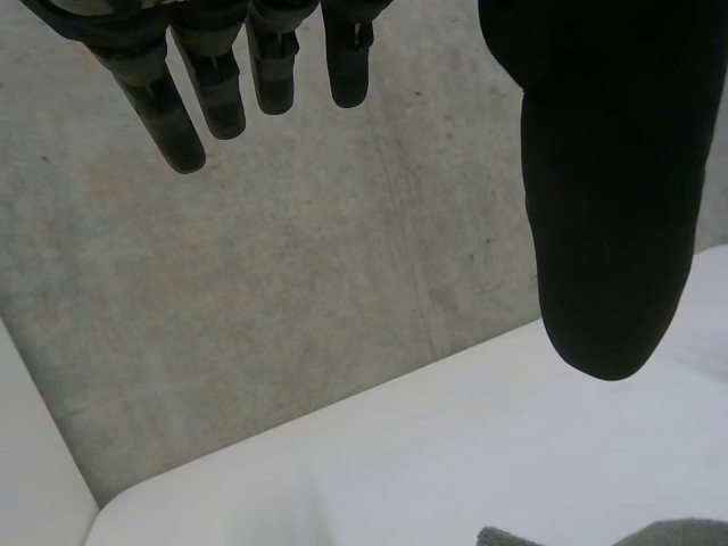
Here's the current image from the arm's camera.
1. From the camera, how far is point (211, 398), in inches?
Approx. 26.5 inches.
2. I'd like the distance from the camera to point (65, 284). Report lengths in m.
Approx. 0.595 metres.
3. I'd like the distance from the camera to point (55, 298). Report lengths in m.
Approx. 0.595 metres.
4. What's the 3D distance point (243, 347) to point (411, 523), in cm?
Approx. 34.3 centimetres.
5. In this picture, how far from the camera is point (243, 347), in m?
Approx. 0.675 metres.
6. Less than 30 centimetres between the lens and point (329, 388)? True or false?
False.
